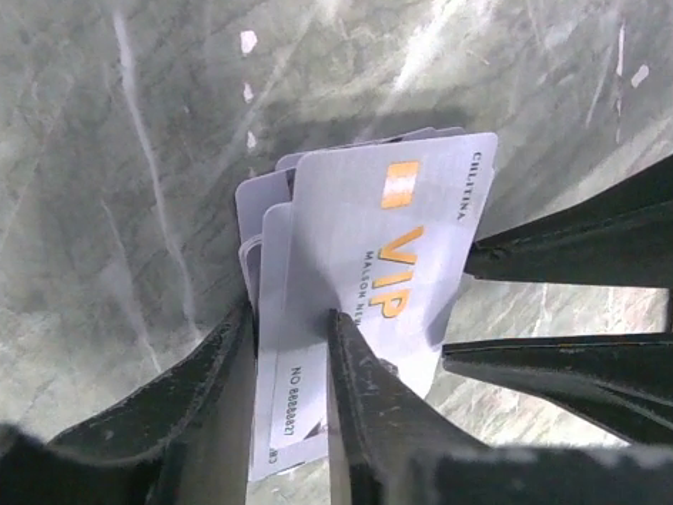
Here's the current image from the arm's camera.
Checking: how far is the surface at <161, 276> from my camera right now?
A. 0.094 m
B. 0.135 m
B.

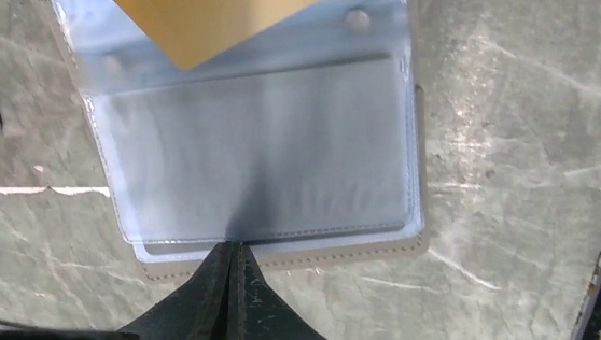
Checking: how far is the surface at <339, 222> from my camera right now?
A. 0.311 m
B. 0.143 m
B.

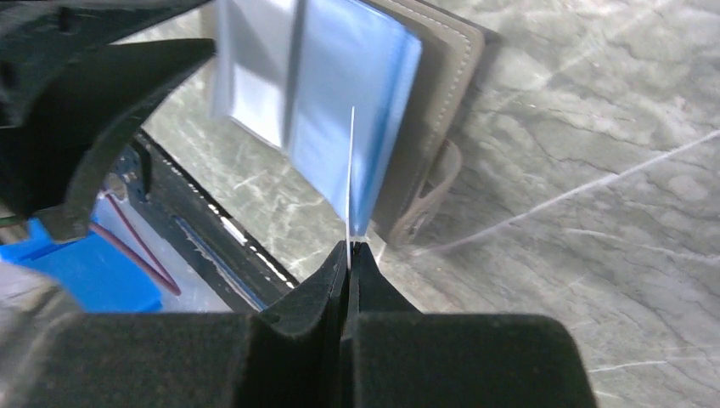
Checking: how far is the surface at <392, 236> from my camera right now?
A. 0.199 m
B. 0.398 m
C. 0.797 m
A.

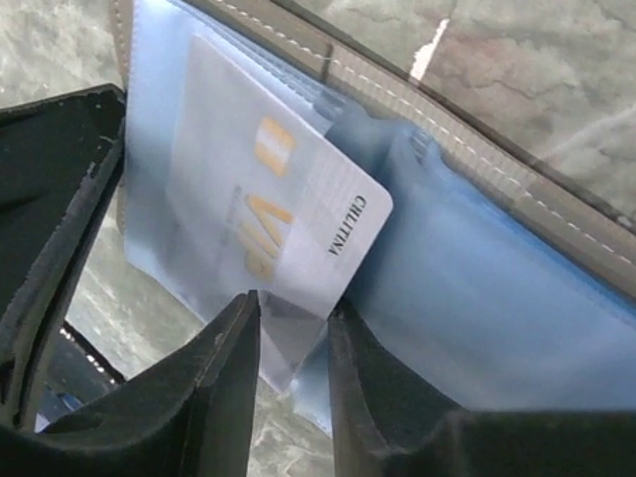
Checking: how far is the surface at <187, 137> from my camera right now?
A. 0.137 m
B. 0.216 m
A.

